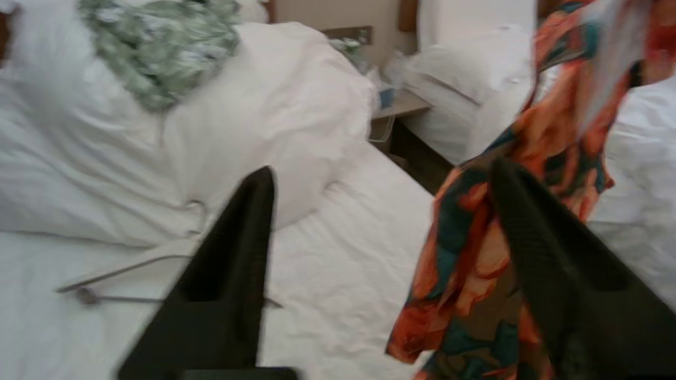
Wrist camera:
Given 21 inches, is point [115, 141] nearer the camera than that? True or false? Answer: false
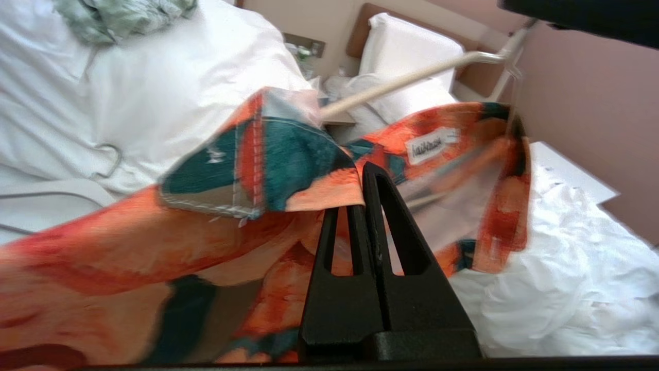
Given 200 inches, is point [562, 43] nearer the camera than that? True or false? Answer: true
